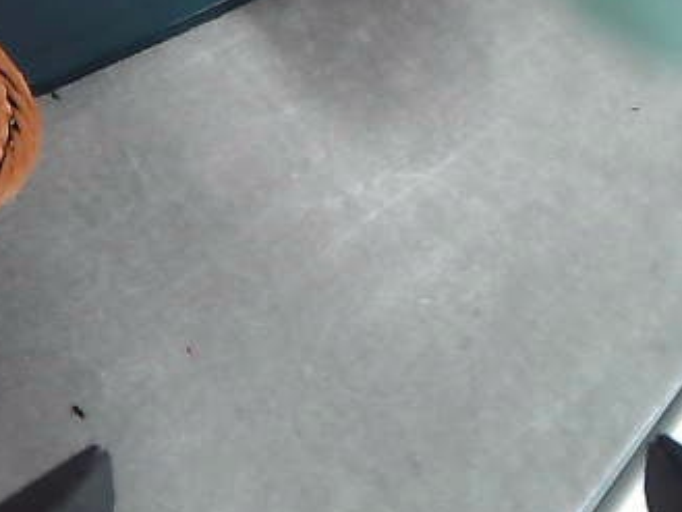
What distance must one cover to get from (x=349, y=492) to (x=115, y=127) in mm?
165

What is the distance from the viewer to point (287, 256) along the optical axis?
1.227 ft

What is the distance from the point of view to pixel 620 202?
18.06 inches

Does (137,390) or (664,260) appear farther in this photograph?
(664,260)

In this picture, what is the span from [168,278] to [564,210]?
0.195 meters

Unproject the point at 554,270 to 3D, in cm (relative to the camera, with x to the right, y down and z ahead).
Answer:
(9.7, 0.7, 42.5)

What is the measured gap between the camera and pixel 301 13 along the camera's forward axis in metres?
0.427

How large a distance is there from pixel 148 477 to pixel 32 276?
80 mm

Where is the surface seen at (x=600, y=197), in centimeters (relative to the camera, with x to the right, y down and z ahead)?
(12.7, -2.8, 45.5)

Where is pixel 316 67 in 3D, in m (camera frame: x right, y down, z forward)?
(-0.011, -0.084, 0.418)

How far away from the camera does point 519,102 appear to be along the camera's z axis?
1.506ft

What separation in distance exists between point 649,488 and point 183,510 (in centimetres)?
22.7

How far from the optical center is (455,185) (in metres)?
0.422

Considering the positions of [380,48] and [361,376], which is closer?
[361,376]

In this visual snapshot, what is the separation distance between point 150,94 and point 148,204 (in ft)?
0.162

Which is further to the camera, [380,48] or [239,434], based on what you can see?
[380,48]

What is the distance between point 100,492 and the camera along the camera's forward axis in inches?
4.73

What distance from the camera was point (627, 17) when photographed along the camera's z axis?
1.704 ft

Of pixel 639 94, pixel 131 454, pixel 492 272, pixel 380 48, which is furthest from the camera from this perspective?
pixel 639 94

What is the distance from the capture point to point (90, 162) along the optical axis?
357 millimetres

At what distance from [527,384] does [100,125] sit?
20.2 centimetres

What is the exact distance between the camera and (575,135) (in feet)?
1.527

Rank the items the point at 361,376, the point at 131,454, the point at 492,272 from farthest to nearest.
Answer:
the point at 492,272
the point at 361,376
the point at 131,454
